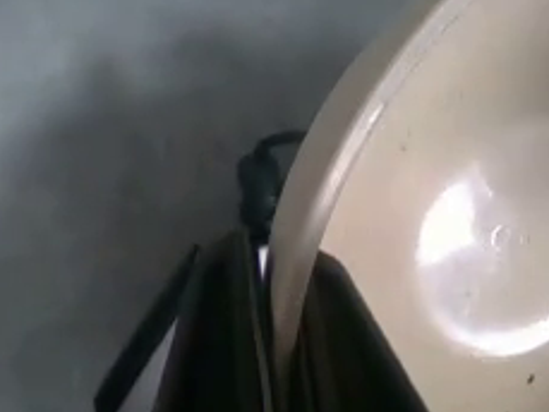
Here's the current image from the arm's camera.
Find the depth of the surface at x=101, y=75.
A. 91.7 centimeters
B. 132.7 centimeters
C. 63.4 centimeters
C
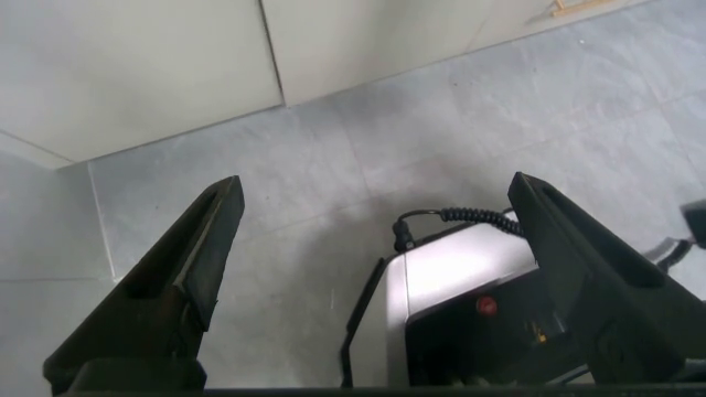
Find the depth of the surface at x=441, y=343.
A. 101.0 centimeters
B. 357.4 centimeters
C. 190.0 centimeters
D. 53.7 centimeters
D
